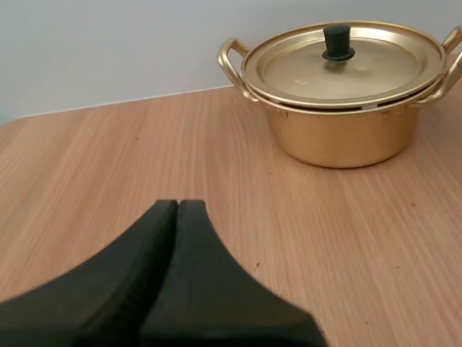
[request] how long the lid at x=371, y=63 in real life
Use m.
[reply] 0.161
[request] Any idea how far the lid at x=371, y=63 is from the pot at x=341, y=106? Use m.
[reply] 0.064
